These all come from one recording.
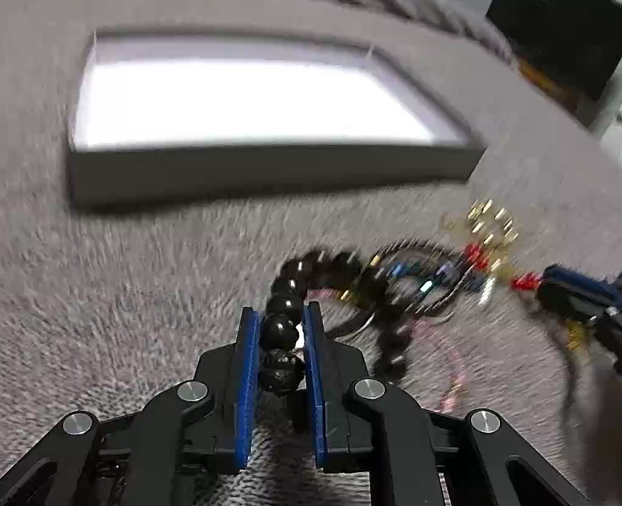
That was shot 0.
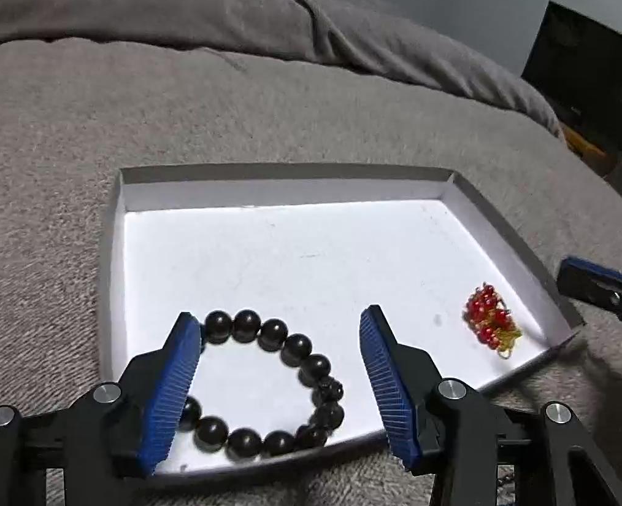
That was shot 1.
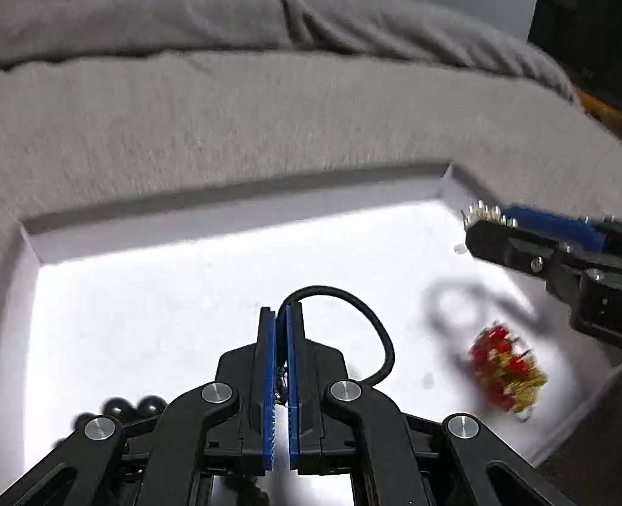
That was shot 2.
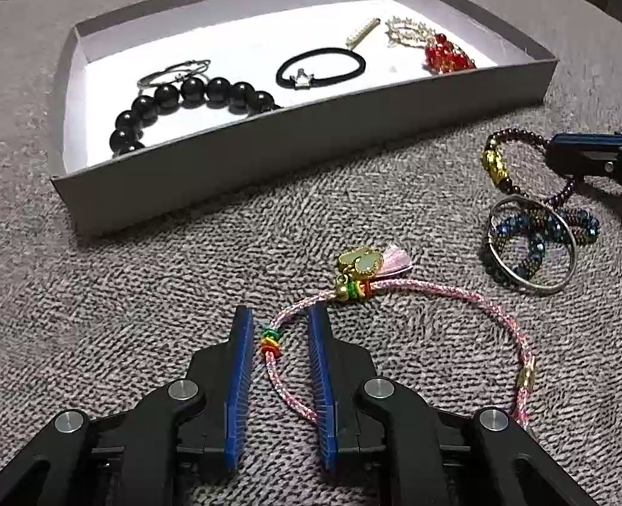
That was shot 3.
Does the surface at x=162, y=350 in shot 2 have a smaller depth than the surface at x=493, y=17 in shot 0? Yes
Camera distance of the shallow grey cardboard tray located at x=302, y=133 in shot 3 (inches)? 5.5in
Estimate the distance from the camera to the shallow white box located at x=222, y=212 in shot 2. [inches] 8.4in
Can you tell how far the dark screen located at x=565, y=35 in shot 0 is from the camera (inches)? 43.4in
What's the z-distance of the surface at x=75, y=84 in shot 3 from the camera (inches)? 7.0in
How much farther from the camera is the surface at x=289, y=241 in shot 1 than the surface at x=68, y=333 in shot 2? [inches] 4.0in
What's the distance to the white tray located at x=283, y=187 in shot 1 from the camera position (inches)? 10.8in
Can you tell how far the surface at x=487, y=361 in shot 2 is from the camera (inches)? 6.6in
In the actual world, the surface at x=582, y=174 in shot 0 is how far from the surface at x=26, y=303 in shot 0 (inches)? 23.7in
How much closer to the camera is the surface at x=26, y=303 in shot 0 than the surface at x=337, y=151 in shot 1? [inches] 10.0in
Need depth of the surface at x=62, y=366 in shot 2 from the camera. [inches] 5.7in
